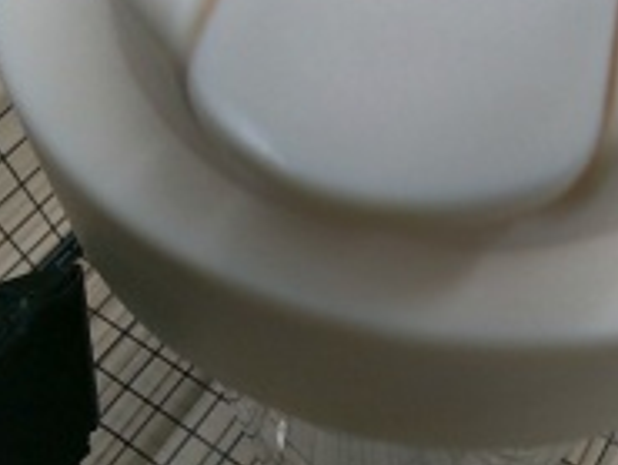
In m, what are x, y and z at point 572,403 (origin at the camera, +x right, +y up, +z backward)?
(0.019, -0.012, -0.050)

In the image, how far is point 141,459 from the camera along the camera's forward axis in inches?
8.72

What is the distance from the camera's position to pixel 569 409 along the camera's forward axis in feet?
0.165

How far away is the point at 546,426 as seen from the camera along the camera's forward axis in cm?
5.3

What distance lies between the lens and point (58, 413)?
7.9 centimetres

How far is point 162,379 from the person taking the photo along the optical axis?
0.234 meters

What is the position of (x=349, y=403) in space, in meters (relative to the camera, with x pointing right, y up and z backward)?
(0.003, -0.013, -0.054)

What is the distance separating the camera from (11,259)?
26.0 centimetres

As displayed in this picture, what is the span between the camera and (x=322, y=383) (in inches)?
2.09

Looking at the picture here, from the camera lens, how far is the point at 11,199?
0.274 meters

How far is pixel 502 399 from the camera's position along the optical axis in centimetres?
4.9
